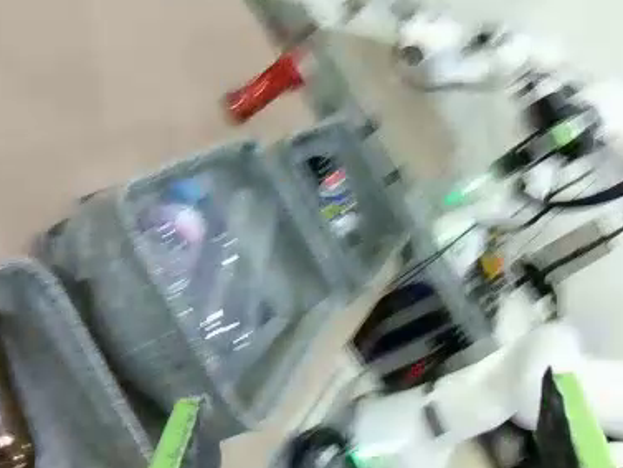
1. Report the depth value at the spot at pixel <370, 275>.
Close to 80.1 cm.
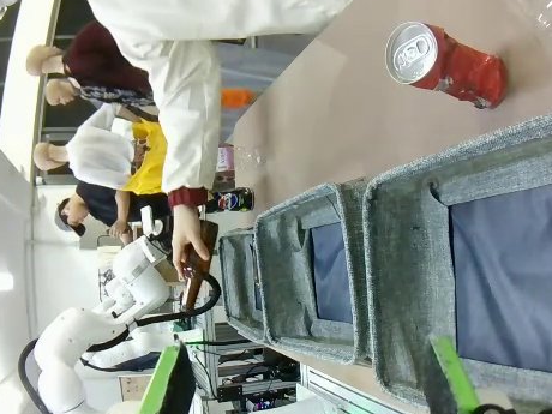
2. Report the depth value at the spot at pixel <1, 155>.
Close to 412.5 cm.
